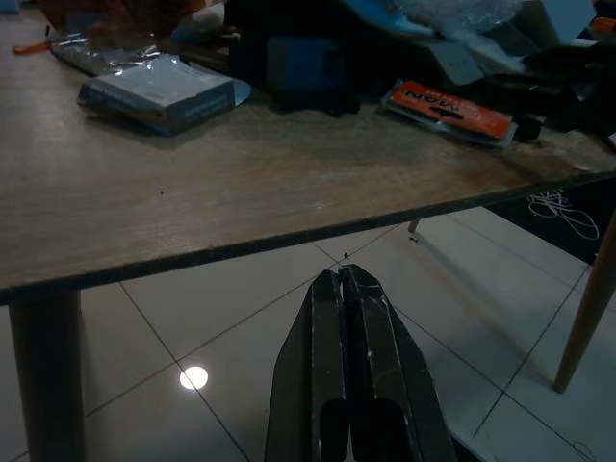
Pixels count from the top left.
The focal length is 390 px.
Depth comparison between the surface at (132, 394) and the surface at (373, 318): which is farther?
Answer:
The surface at (132, 394)
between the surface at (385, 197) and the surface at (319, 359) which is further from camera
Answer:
The surface at (385, 197)
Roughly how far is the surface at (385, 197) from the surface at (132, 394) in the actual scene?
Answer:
About 0.889 metres
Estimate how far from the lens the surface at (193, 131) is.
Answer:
About 0.290 metres
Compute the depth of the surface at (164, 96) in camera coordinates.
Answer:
About 0.274 metres
